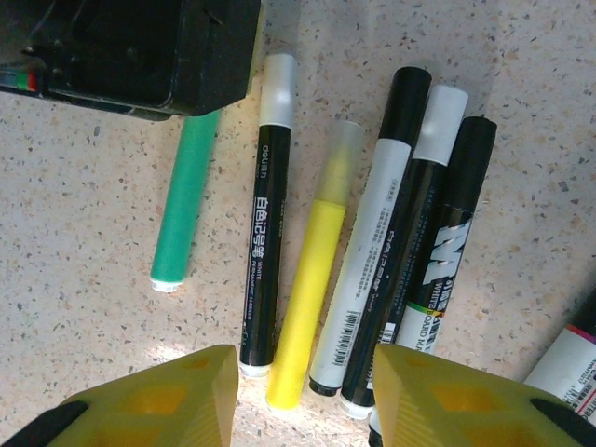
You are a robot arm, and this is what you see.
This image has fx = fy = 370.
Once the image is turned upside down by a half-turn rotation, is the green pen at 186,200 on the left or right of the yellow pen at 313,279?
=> right
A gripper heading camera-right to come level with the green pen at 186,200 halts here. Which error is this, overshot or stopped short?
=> overshot
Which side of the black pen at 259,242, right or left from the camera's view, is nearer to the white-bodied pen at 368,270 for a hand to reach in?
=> right
